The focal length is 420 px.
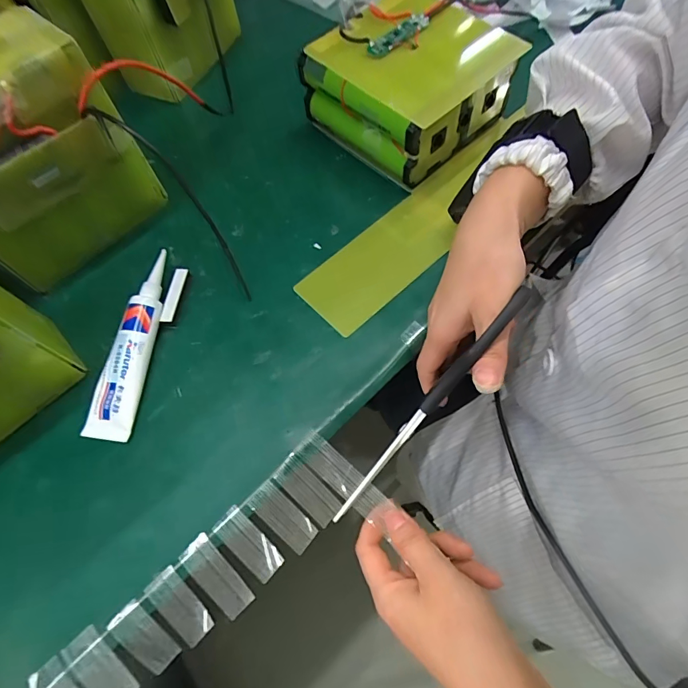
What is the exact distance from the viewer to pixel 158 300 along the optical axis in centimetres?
33.8

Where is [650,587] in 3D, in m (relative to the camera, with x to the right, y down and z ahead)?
(0.156, 0.124, 0.215)

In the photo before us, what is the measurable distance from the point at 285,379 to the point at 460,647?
0.19 m

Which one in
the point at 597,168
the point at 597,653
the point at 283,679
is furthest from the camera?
the point at 283,679

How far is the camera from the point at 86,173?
0.32m

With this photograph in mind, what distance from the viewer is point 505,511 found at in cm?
40.4

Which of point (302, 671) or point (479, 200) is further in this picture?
point (302, 671)

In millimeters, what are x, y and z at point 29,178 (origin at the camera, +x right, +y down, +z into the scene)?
(-214, -113, 286)

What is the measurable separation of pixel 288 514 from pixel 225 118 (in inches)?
15.68

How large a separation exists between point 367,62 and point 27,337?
0.34 metres

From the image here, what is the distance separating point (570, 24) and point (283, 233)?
41.4 centimetres

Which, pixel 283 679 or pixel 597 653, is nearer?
pixel 597 653

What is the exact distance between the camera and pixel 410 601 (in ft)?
0.75

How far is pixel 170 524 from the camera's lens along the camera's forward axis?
0.28 metres

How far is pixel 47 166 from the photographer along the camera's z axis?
289 millimetres

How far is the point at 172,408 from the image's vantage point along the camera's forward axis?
310mm

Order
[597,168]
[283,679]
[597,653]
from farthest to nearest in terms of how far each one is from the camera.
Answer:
[283,679] → [597,653] → [597,168]

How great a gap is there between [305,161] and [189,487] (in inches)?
12.21

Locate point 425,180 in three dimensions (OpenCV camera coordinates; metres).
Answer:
(0.076, -0.151, 0.391)

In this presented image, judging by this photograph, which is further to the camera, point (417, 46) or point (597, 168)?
point (417, 46)

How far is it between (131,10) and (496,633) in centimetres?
53.1

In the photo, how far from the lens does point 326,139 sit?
0.41 metres

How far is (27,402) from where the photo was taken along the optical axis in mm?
304
